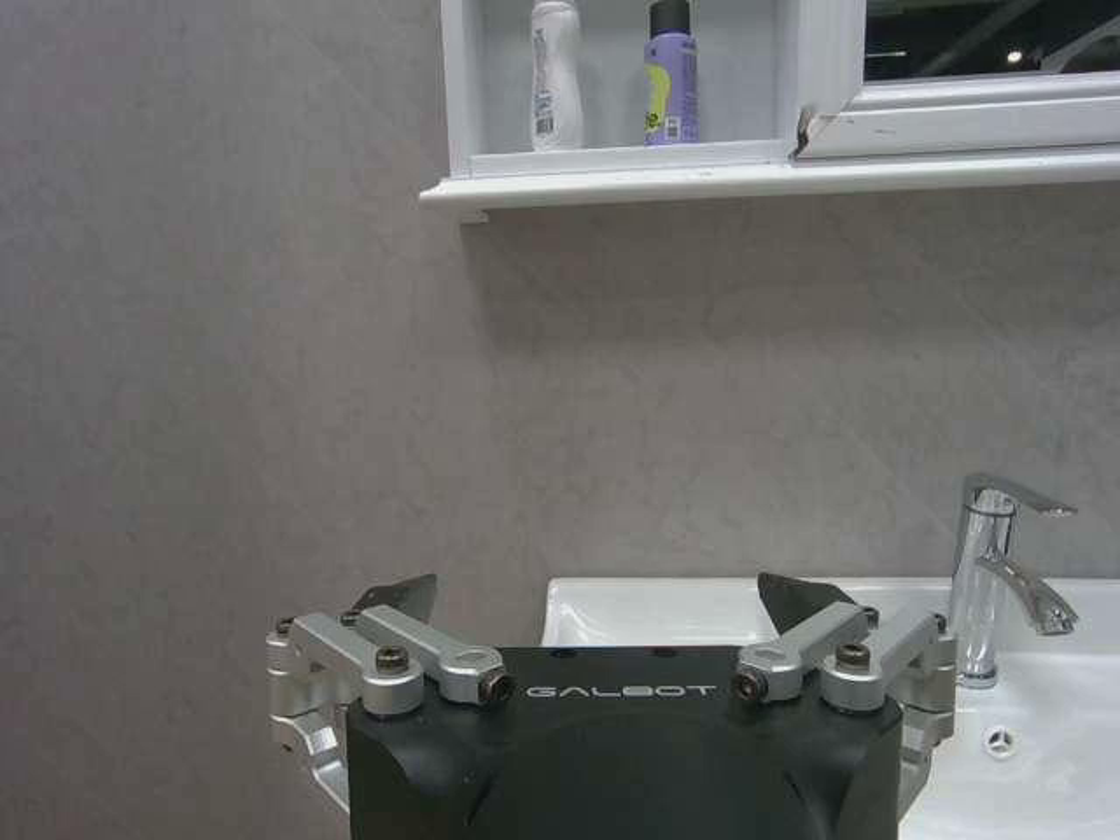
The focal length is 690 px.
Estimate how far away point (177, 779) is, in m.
0.831
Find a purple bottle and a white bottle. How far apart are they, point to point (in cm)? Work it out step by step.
Purple bottle: pixel (671, 51), depth ≈ 56.7 cm
White bottle: pixel (557, 105), depth ≈ 56.2 cm
Difference across the image ≈ 10.6 cm
Depth difference = 56.7 − 56.2 = 0.5 cm
Straight-line distance = √(difference across the image² + depth difference²) = √(10.6² + 0.5²) = 10.6 cm
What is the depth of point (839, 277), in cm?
64.8
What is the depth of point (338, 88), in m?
0.665
